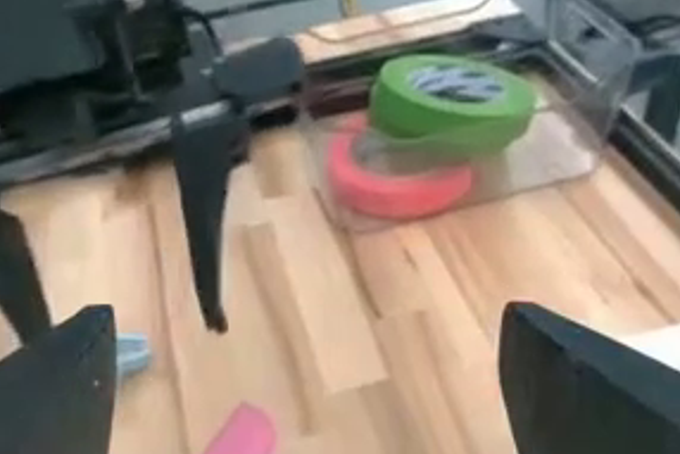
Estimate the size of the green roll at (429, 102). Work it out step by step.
Physical size ≈ 12.0 cm
Endpoints: (372, 93), (529, 119)
Apparent size = sqrt((529 - 372)^2 + (119 - 93)^2) = 159 px
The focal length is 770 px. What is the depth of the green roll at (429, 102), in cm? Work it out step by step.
Depth = focal length * physical size / apparent size = 770 * 12.0 / 159 = 58.1 cm
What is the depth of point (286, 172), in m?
0.680
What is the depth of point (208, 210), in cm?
28.4
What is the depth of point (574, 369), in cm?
8.5
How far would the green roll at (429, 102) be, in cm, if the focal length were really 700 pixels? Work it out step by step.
Depth = focal length * physical size / apparent size = 700 * 12.0 / 159 = 52.8 cm
